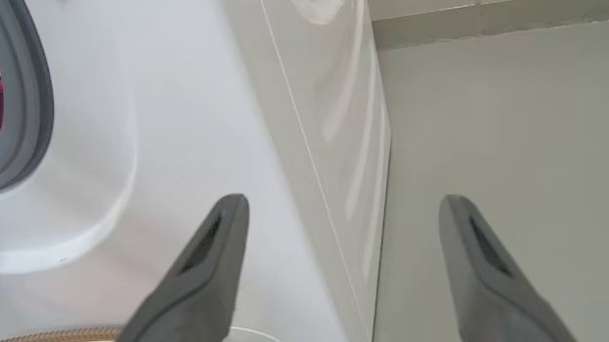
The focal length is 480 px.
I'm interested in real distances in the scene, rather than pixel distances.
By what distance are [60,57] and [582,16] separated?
35.63 inches

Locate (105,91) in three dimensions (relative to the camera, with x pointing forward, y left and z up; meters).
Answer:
(0.308, 0.126, 0.051)

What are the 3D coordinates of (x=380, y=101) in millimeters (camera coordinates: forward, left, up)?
(691, -112, 102)

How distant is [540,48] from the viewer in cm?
84.5

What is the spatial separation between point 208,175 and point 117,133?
0.226ft

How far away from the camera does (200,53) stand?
256 millimetres

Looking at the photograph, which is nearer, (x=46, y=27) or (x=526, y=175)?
(x=46, y=27)

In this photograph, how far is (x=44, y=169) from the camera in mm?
378

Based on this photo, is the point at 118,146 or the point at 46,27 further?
the point at 118,146

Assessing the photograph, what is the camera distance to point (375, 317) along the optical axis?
1.825 feet

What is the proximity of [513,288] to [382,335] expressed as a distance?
49.2 cm

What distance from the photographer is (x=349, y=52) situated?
506 mm

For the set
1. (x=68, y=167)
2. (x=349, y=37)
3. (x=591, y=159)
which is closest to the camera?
(x=68, y=167)

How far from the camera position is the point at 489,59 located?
0.867m

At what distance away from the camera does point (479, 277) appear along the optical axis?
0.079 meters

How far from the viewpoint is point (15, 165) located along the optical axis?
37.6cm

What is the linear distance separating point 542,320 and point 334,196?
1.141 ft

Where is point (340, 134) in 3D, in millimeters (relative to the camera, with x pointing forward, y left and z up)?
(451, -35, 34)

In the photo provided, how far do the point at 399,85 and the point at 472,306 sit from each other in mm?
838

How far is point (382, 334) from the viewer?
538 mm

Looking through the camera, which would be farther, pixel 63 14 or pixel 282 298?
pixel 282 298

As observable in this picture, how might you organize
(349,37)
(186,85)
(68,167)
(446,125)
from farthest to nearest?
(446,125) > (349,37) > (68,167) > (186,85)

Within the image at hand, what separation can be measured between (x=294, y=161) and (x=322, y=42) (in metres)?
0.133
